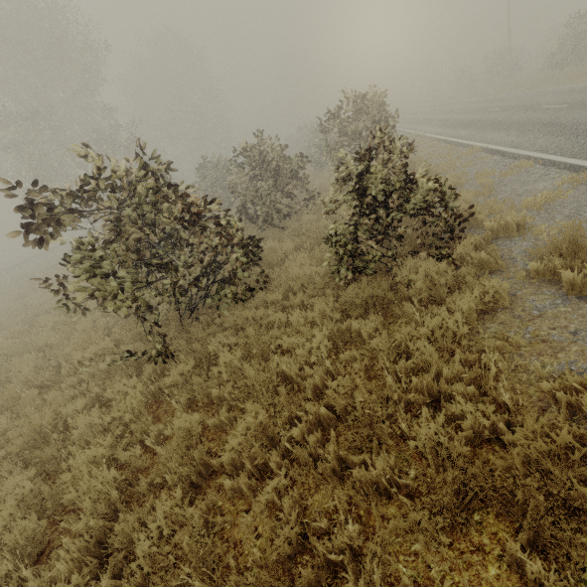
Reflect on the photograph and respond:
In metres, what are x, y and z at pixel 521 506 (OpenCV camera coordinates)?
(1.63, 1.51, 2.23)

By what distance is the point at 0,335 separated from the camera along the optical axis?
11740 mm

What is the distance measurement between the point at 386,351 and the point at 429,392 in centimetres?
74

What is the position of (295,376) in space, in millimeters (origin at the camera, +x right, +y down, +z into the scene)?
(32, 1179, 4495)

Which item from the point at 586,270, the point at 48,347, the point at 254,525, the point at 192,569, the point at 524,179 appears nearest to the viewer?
the point at 192,569

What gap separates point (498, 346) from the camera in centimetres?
371

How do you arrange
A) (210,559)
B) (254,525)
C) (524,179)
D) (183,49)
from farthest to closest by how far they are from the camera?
(183,49) → (524,179) → (254,525) → (210,559)

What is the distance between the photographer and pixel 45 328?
10.3m

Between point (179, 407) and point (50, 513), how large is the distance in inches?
70.8

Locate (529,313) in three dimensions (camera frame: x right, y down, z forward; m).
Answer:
(3.05, 0.26, 4.02)

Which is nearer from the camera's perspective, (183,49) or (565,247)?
(565,247)

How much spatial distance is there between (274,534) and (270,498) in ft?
1.07

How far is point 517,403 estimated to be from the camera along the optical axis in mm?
3199

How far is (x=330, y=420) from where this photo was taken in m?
3.72

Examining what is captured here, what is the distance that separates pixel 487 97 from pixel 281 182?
78.2ft

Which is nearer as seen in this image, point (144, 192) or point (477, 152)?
point (144, 192)

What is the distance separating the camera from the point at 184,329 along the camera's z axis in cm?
694

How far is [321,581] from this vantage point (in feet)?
8.34

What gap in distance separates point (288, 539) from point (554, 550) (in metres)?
1.97

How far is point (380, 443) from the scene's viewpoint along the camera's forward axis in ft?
11.2
